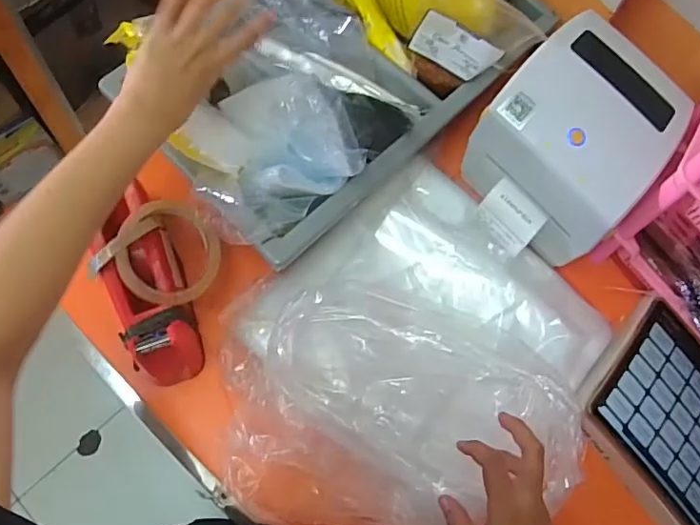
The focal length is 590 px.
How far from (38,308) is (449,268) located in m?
0.406

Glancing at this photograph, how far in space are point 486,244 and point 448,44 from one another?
0.213 m

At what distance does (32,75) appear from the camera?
0.969 m

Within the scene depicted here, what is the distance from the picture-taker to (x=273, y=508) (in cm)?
48.7

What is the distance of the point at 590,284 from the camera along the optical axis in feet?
2.138

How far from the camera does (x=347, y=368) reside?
22.24 inches

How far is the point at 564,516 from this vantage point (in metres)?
0.547

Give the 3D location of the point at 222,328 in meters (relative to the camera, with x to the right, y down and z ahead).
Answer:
(-0.125, 0.065, 0.566)

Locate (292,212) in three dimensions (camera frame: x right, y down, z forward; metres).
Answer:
(-0.052, -0.046, 0.535)

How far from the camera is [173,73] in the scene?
0.425 metres

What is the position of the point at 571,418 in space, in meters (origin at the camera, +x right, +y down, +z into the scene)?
(0.197, 0.130, 0.470)

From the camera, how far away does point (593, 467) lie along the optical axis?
0.551 metres

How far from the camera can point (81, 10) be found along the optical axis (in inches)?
52.78

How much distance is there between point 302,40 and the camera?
2.007 feet
